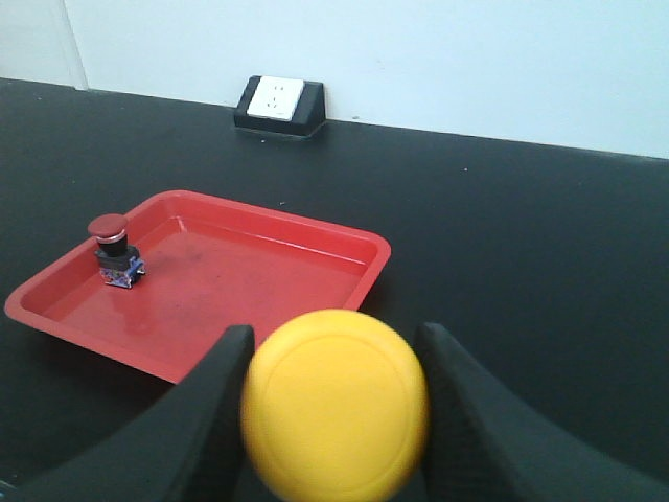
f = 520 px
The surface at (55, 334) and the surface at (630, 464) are 49 centimetres apart.
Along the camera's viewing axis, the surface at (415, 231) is 65 centimetres out.
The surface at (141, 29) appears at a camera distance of 102 centimetres.
